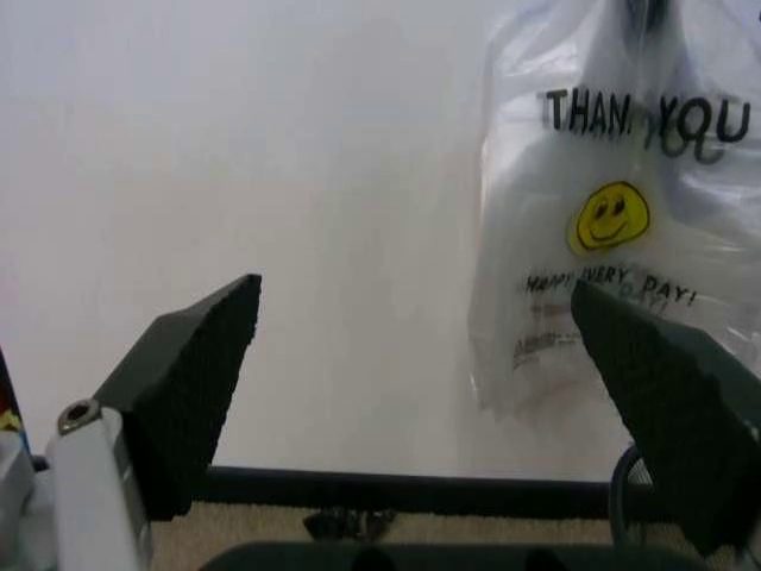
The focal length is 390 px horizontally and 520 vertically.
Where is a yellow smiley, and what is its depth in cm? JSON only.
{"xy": [614, 217], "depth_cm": 43.1}
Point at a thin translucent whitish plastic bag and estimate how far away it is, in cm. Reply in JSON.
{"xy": [622, 154], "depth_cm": 41.5}
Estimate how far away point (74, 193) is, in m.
0.461
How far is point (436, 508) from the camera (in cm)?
57.9
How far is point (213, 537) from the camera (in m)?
0.540
